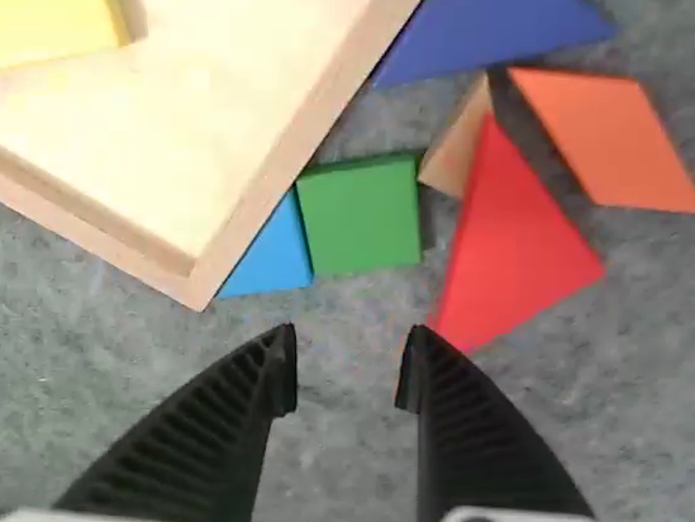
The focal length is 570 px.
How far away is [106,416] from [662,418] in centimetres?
21.8

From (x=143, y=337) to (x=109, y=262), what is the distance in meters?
0.033

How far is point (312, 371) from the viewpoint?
0.219 meters

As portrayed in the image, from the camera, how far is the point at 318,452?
239 millimetres

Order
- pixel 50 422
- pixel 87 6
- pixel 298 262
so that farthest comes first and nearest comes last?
1. pixel 50 422
2. pixel 298 262
3. pixel 87 6

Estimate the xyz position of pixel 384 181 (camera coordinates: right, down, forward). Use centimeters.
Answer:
(1.1, -2.4, 17.2)

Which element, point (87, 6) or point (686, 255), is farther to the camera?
point (686, 255)

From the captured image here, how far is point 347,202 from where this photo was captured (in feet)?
0.573

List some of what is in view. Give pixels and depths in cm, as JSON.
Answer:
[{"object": "green square", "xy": [363, 216], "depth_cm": 17.7}, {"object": "red triangle", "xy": [501, 245], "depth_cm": 17.7}, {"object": "orange parallelogram", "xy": [605, 140], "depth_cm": 16.3}, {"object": "dark blue triangle", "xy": [491, 12], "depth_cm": 14.9}, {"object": "light blue triangle", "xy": [269, 259], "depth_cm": 18.6}]

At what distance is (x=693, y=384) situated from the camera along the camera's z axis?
0.220 m

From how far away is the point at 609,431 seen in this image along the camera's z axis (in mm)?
231

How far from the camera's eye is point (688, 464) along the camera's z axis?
0.784ft

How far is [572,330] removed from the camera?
20.8cm

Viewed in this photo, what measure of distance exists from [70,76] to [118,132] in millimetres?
20

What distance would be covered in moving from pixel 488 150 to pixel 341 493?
0.163m

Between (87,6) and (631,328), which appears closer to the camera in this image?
(87,6)

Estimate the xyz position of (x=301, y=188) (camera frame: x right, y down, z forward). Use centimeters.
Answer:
(-1.4, -2.2, 17.2)

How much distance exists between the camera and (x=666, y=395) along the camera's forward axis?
22.3cm
